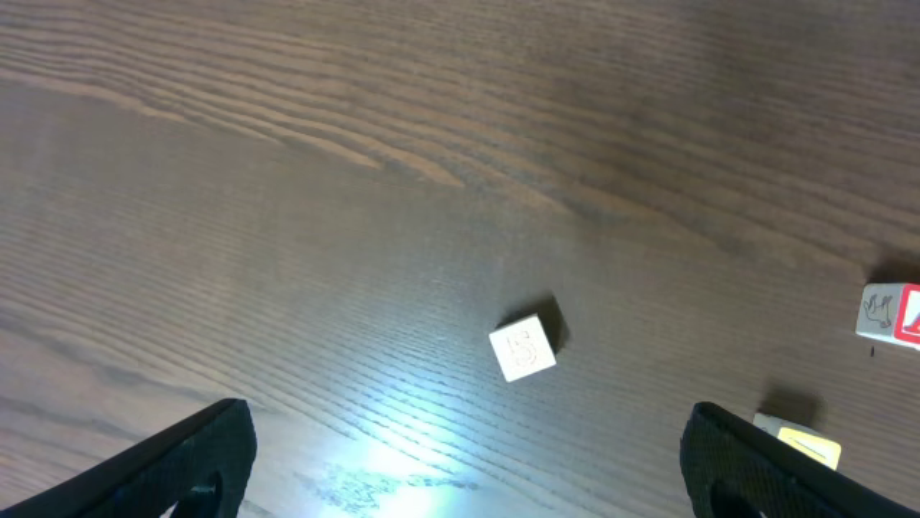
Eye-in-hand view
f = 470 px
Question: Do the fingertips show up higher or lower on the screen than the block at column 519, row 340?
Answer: In the picture, the fingertips appear lower than the block at column 519, row 340.

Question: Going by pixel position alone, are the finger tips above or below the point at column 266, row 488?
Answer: The finger tips appear above the point at column 266, row 488 in the image.

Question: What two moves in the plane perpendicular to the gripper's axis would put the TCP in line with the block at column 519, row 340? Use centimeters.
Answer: It's 3.3 centimeters to the right and 8.9 centimeters down in the gripper's frame.

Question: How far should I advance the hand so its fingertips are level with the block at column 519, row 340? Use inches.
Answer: Estimated 6.0 inches.

